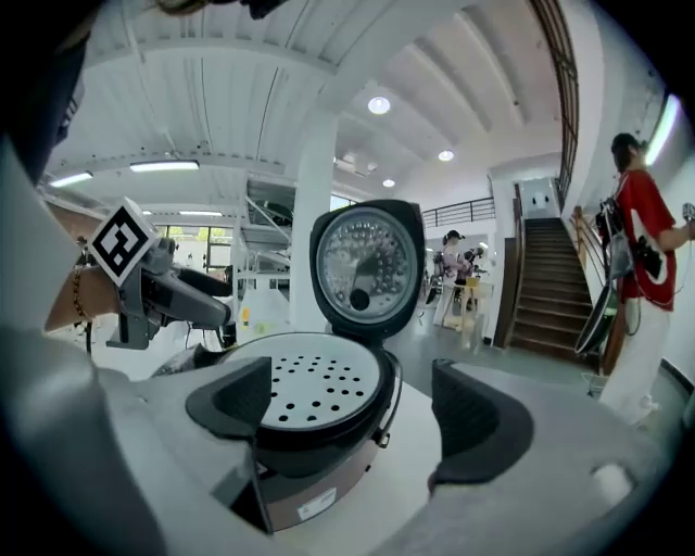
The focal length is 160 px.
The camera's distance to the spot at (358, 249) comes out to 0.33 m.
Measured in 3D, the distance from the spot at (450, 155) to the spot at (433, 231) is 2.79 m.
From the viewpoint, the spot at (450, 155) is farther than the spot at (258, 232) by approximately 2.70 m.
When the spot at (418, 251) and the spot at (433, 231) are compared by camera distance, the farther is the spot at (433, 231).
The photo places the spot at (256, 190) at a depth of 1.26 m.
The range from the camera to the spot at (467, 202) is 4.58 m.
